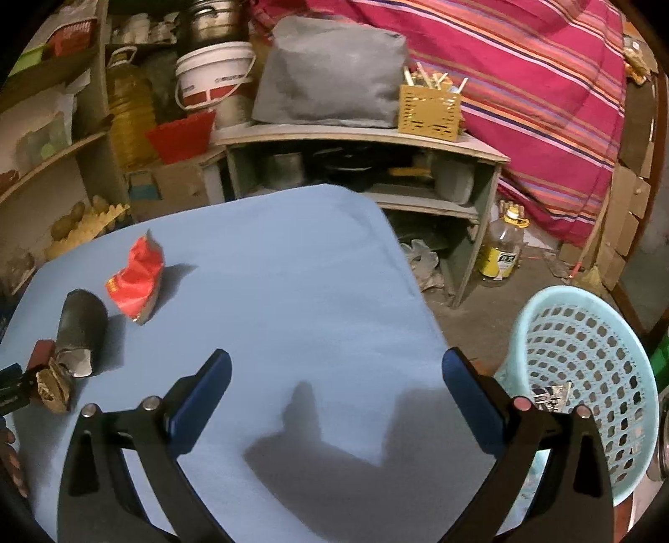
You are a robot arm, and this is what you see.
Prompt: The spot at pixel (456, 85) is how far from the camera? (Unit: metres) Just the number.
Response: 0.654

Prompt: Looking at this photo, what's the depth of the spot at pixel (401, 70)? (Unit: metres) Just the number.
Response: 0.500

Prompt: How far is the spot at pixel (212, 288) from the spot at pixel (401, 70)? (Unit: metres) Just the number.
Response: 0.674

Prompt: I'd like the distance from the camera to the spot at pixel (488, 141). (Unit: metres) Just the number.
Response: 0.766

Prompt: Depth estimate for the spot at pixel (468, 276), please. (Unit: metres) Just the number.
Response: 0.766

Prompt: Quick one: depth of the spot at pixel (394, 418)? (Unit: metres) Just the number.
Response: 0.144

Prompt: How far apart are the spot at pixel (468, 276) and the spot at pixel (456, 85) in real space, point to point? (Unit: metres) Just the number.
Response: 0.685

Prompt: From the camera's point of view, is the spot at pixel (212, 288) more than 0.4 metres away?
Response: No.

